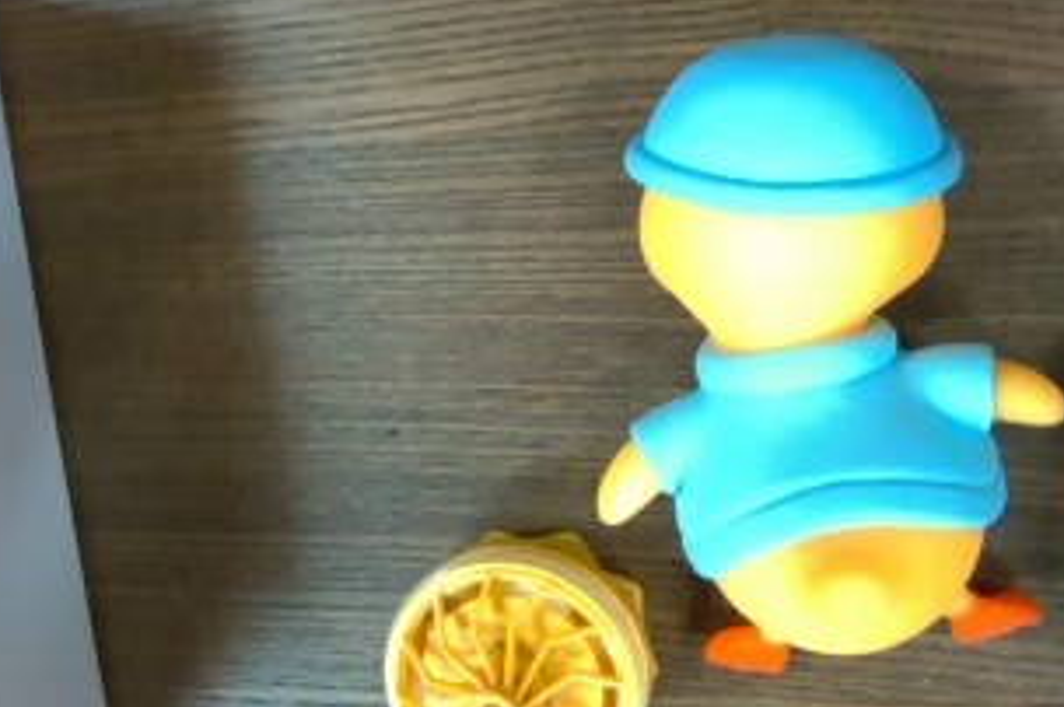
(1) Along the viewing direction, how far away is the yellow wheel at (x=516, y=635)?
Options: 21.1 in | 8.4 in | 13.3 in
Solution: 8.4 in
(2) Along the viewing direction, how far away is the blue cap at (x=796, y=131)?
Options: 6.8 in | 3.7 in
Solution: 6.8 in
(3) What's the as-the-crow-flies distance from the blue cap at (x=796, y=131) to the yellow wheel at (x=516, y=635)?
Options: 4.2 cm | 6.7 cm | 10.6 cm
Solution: 10.6 cm
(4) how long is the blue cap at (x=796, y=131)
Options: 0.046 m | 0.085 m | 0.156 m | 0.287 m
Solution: 0.046 m
